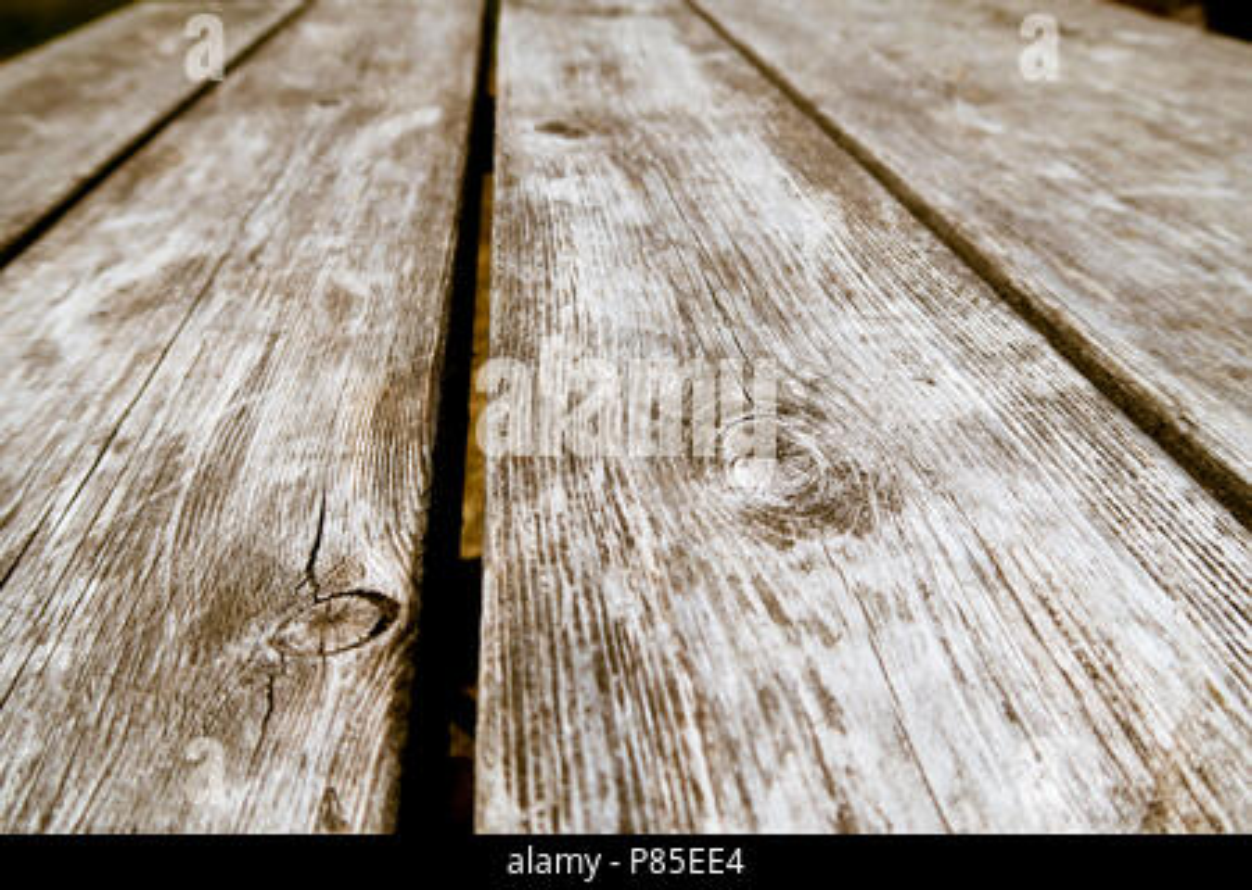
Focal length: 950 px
Estimate the wood knot at pixel 811,474's real width, not how big it looks in the image.
(a) 3.1in (b) 0.9in (c) 1.4in (d) 2.1in
(c) 1.4in
What's the distance from my viewpoint to the wood knot at pixel 811,474?
(a) 7.5in (b) 5.3in
(a) 7.5in
